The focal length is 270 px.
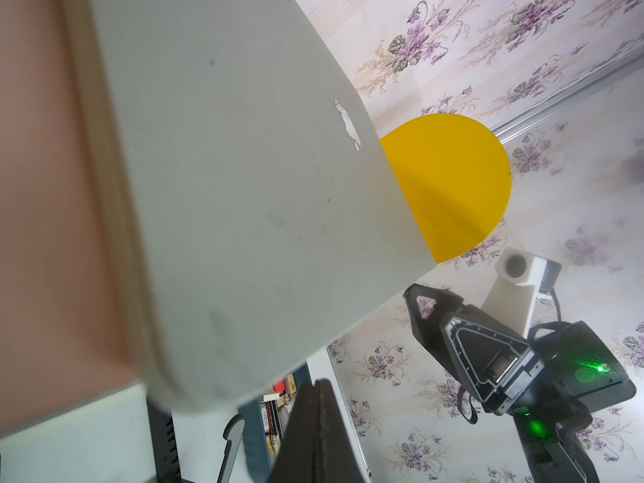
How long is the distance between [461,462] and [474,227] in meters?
0.692

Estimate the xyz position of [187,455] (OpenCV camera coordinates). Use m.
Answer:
(-0.199, 0.297, 0.400)

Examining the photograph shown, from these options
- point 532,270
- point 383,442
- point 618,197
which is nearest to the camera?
point 532,270

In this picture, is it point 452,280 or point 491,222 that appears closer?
point 491,222

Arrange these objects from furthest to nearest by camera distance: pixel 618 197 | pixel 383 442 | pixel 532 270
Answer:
pixel 383 442, pixel 618 197, pixel 532 270

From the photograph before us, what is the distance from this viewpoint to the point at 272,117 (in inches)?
3.60

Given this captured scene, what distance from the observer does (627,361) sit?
0.601m

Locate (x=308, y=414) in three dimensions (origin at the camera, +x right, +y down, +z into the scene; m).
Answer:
(-0.004, 0.045, 0.075)

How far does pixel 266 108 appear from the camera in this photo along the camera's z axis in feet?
0.297

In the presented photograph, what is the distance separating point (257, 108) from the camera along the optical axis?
85 mm

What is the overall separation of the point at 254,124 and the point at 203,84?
17 millimetres

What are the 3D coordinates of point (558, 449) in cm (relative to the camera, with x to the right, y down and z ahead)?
(23.3, 19.3, 27.4)

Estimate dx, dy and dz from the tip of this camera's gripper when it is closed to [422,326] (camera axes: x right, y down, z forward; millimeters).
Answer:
(107, 34, 191)

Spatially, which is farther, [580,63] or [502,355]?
[580,63]

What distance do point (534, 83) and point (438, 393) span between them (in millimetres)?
737

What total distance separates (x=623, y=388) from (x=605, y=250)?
512 mm

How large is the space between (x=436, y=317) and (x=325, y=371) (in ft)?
1.825

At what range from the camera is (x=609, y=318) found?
0.616m

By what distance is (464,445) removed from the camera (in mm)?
729

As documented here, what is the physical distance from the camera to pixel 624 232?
606 millimetres

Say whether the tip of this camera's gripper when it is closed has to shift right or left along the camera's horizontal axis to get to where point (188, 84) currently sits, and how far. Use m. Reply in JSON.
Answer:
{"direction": "left", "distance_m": 0.028}

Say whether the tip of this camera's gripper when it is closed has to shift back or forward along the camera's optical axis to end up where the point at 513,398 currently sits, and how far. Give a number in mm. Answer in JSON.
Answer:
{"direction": "forward", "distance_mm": 145}

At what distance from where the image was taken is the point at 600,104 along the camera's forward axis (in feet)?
2.036

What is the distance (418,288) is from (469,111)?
0.471 meters

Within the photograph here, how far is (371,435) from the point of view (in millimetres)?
836

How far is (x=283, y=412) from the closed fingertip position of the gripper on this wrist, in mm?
529
